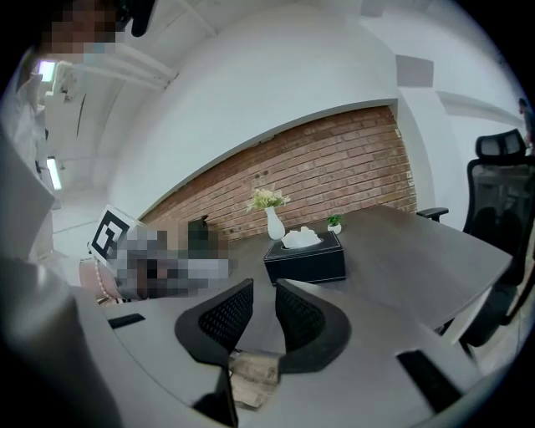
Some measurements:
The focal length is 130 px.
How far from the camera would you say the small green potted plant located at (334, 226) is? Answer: approximately 53 cm
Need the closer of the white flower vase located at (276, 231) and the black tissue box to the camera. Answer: the black tissue box
